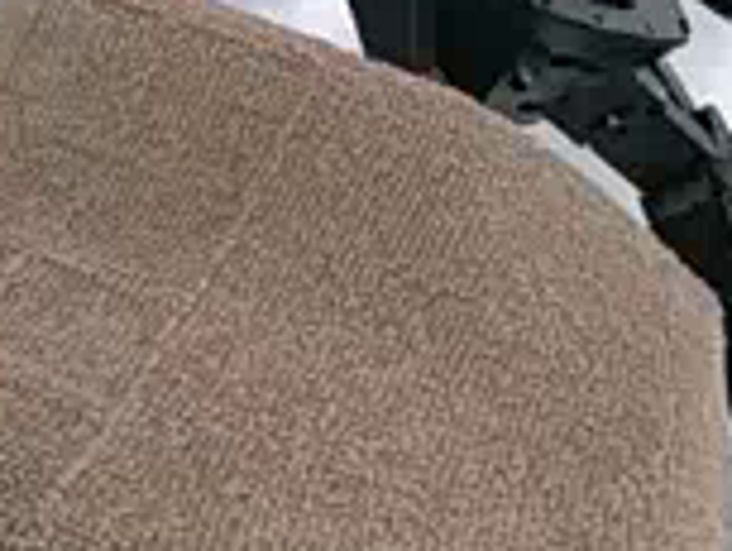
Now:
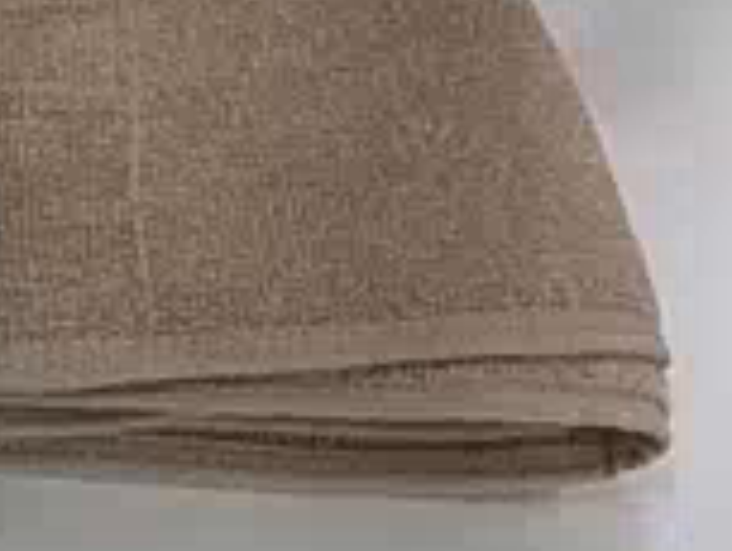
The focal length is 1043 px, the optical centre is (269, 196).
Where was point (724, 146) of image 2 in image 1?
out of view
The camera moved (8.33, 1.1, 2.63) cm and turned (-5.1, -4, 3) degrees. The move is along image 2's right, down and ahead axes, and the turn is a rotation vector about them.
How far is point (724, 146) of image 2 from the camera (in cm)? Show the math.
In image 1: out of view, so can't triangulate
Depth ≈ 36.7 cm
